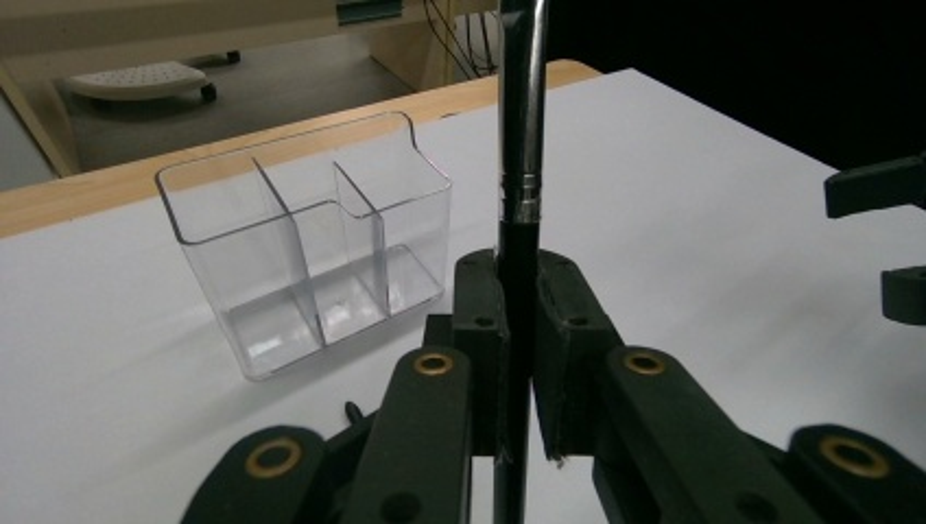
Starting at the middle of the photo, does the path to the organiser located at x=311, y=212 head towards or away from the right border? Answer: away from
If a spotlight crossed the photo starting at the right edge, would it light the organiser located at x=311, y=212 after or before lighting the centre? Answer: after
